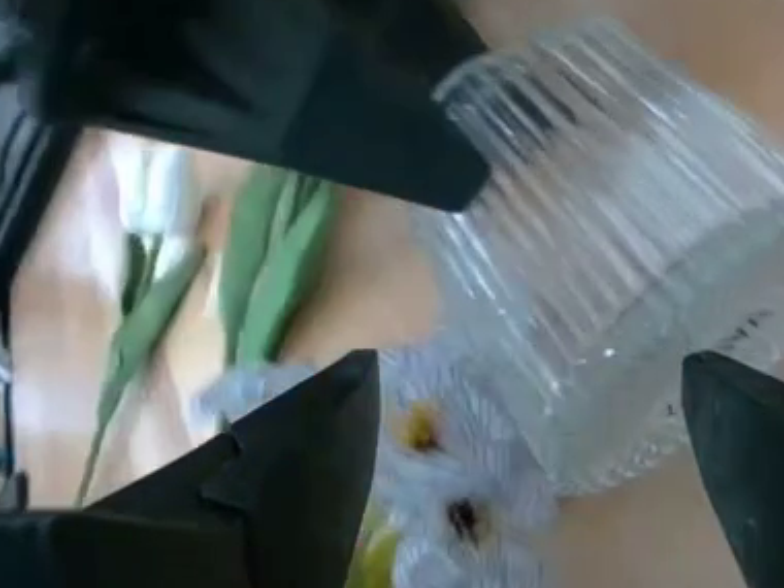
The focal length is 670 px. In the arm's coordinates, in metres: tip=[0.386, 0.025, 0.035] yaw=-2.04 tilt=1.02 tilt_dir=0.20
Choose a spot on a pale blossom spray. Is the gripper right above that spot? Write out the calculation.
Pale blossom spray: at (419, 485)
Spot straight below the gripper: (537, 377)
Gap right in the image ≈ -0.033 m
Gap up in the image ≈ -0.016 m
Image right, in the arm's axes = (cos(yaw), sin(yaw)) = (cos(-2.04), sin(-2.04)) = (-0.452, -0.892)
Image up, in the arm's axes = (-sin(yaw), cos(yaw)) = (0.892, -0.452)
Move = gap right × image right + gap up × image up = -0.033 × (-0.452, -0.892) + (-0.016) × (0.892, -0.452) = (0.001, 0.037) m
Target = tip + move = (0.386, 0.025) + (0.001, 0.037) = (0.387, 0.062) m
Distance to move = √(0.001² + 0.037²) = 0.037 m
Lined up (within 0.02 m)? 0.037 ≥ 0.02, so no
